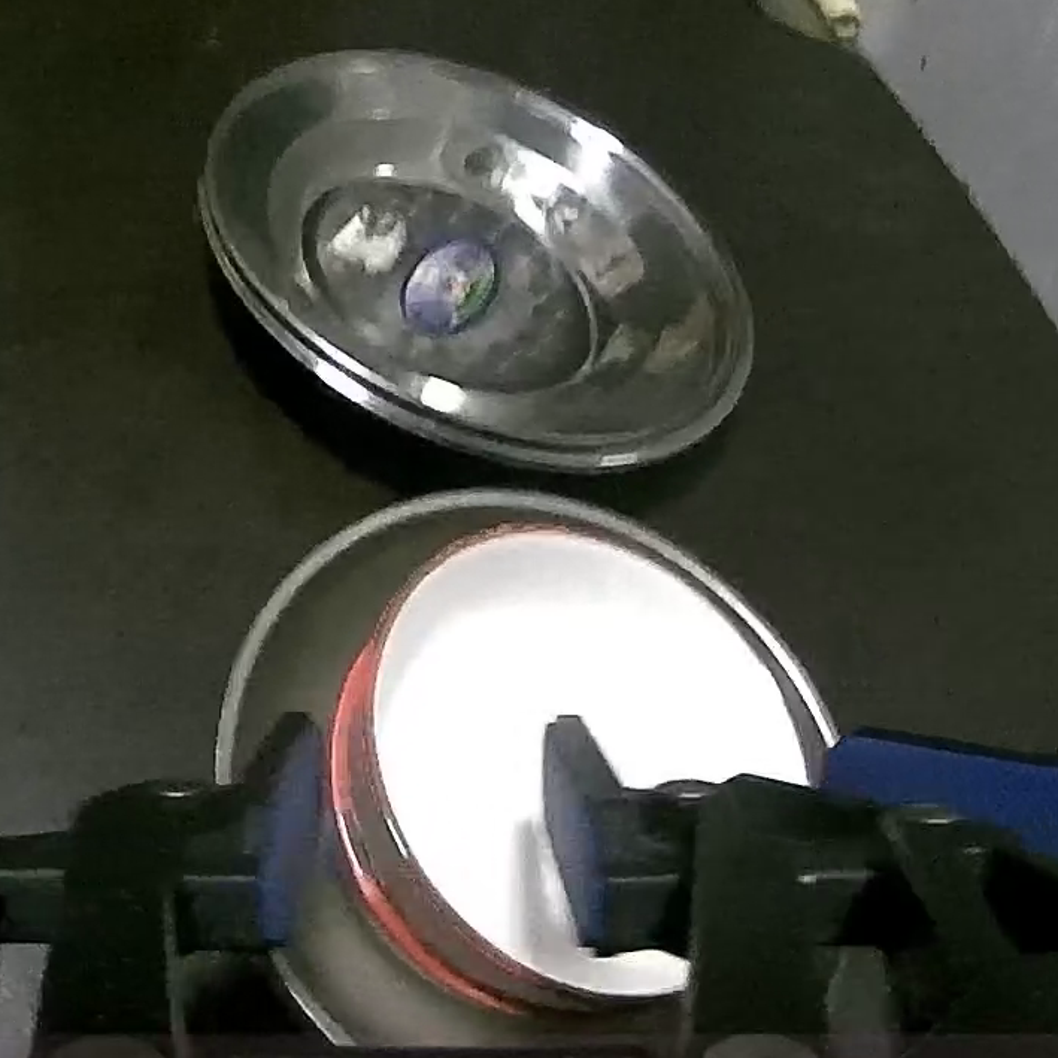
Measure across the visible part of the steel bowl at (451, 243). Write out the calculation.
Actual size: about 16.1 cm
Edge pixels: (217, 126), (735, 400)
Apparent size = sqrt((735 - 217)^2 + (400 - 126)^2) = 586 px
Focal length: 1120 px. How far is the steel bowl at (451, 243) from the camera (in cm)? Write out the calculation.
Depth = focal length * actual size / apparent size = 1120 * 16.1 / 586 = 30.8 cm
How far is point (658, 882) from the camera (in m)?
0.110
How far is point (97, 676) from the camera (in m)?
0.224
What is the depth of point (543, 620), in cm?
19.1
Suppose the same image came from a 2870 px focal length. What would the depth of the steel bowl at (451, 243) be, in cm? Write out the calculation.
Depth = focal length * actual size / apparent size = 2870 * 16.1 / 586 = 78.9 cm
